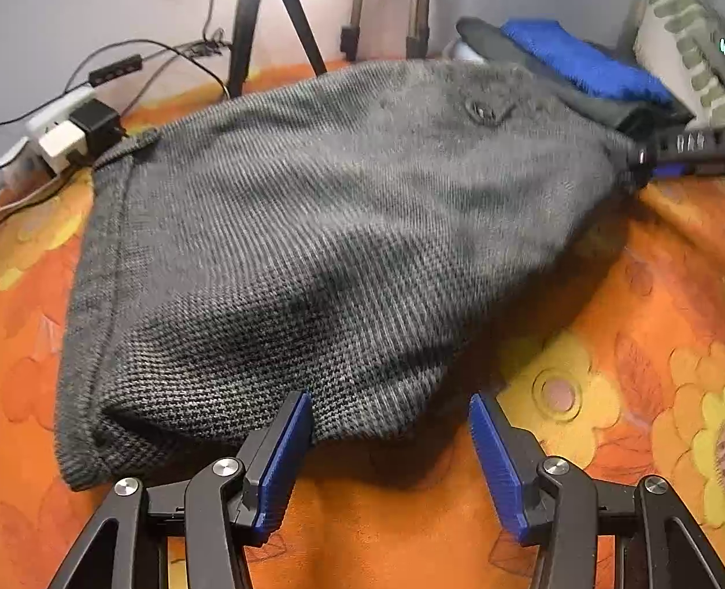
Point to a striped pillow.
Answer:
[681,38]

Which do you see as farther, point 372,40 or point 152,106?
point 372,40

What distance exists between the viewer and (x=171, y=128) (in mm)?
220

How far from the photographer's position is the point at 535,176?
18.1cm

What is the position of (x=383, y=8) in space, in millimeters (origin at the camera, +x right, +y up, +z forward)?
(17, 387, 365)

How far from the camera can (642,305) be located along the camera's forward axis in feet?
0.568

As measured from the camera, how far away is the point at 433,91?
0.249 metres

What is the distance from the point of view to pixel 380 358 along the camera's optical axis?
12.1 cm

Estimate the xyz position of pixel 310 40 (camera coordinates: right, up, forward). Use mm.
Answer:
(-57, 252, 285)

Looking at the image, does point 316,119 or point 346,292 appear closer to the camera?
point 346,292

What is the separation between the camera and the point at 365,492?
119 millimetres

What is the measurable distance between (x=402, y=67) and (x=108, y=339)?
283 mm

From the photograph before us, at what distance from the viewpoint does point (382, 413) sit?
116 millimetres

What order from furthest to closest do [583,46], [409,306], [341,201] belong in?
[583,46] → [341,201] → [409,306]

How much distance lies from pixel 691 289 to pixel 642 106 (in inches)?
7.65

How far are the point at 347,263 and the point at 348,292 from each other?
0.011m

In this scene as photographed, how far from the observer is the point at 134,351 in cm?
11.4

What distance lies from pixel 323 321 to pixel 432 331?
0.039 meters

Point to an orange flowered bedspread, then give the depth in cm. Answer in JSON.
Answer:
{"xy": [629, 385], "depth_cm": 14.2}
